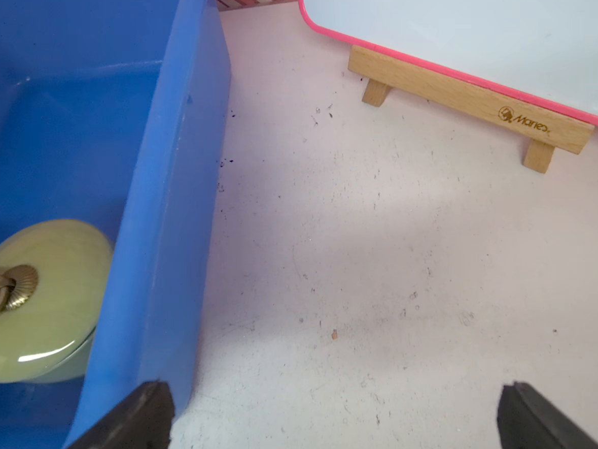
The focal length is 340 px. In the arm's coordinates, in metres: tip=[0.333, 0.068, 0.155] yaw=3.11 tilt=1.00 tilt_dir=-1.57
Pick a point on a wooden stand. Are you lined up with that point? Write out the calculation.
Wooden stand: at (552, 129)
Going straight down, the gripper lands at: (356, 416)
Offset right in the image ≈ 0.147 m
Offset up in the image ≈ 0.169 m
Image right, in the arm's axes = (cos(yaw), sin(yaw)) = (cos(3.11), sin(3.11)) = (-1.000, 0.032)
Image up, in the arm's axes = (-sin(yaw), cos(yaw)) = (-0.032, -1.000)
Move = offset right × image right + offset up × image up = 0.147 × (-1.000, 0.032) + 0.169 × (-0.032, -1.000) = (-0.152, -0.164) m
Goal = tip + move = (0.333, 0.068) + (-0.152, -0.164) = (0.181, -0.096) m
Distance to move = √((-0.152)² + (-0.164)²) = 0.224 m
Lined up (within 0.02 m)? 0.224 ≥ 0.02, so no
